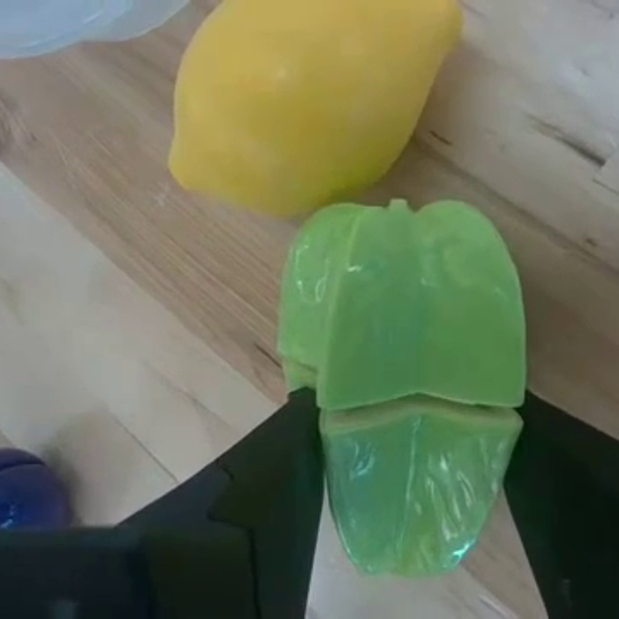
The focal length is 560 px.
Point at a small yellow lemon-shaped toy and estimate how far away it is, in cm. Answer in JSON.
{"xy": [308, 71], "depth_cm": 9.5}
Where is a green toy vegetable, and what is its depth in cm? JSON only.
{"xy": [399, 306], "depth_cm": 8.8}
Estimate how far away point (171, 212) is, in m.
0.156
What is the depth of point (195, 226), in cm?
15.3
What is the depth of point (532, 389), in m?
0.124
